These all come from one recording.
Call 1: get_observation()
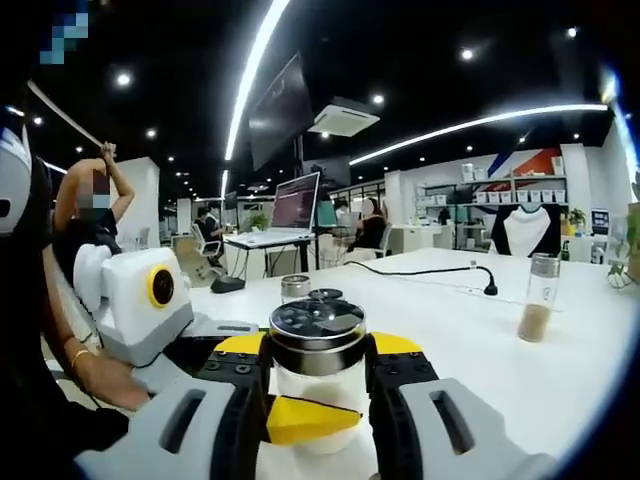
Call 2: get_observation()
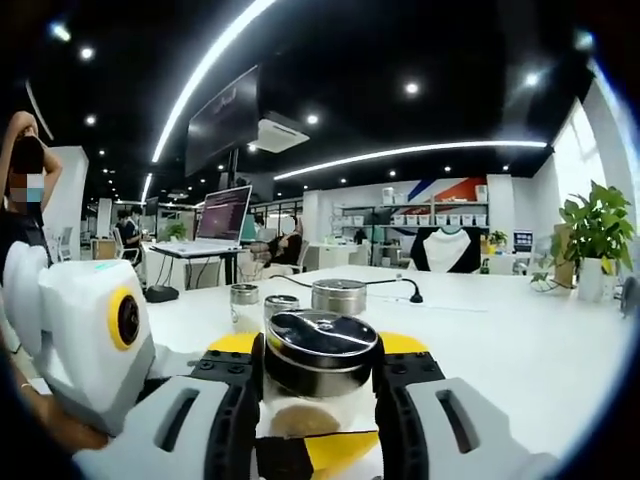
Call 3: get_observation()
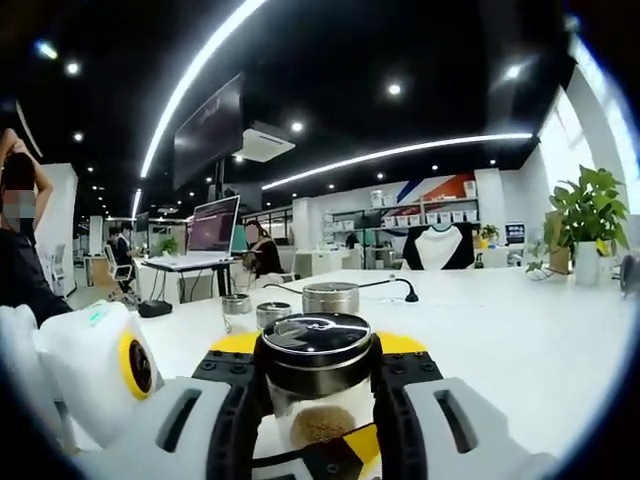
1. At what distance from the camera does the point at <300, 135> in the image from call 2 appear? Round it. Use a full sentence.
In camera coordinates, the point at <300, 135> in the image from call 2 has a depth of 3.1 m.
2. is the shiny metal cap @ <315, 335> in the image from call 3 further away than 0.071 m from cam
yes
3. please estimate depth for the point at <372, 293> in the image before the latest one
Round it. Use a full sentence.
Looking through the camera, the point at <372, 293> in the image before the latest one is about 0.6 m away.
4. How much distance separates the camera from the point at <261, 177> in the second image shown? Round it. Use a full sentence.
Seen from the camera, the point at <261, 177> in the second image shown lies at a depth of 2.1 m.
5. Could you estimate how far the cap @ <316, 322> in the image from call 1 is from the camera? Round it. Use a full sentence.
The cap @ <316, 322> in the image from call 1 sits 0.1 m from the camera.
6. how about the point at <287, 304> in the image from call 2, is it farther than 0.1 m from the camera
yes
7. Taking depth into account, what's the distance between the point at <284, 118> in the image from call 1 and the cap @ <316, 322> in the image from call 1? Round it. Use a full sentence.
Taking depth into account, the point at <284, 118> in the image from call 1 and the cap @ <316, 322> in the image from call 1 are 0.8 m apart.
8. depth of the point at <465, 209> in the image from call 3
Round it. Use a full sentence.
The picture puts the point at <465, 209> in the image from call 3 at a depth of 4.0 m.
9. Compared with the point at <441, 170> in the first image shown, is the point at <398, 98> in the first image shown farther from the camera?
no
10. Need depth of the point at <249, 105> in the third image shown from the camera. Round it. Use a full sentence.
The distance from the camera to the point at <249, 105> in the third image shown is 2.5 m.
